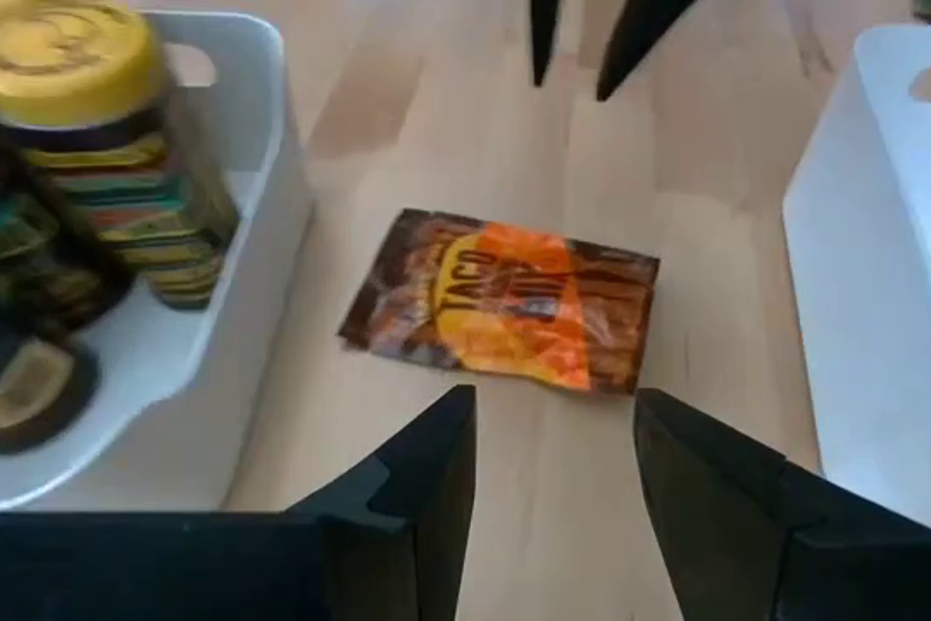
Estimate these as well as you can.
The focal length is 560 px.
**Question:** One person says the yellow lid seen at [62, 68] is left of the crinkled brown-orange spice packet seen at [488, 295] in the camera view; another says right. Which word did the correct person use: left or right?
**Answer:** left

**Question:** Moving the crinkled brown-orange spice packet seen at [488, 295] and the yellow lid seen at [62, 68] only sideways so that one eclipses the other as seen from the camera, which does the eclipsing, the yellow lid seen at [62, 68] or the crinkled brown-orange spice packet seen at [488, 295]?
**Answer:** the yellow lid

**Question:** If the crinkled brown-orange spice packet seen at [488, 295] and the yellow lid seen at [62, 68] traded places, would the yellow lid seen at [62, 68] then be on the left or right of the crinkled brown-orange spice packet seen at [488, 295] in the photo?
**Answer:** right

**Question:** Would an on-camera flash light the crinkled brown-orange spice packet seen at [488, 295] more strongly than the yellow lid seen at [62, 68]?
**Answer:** no

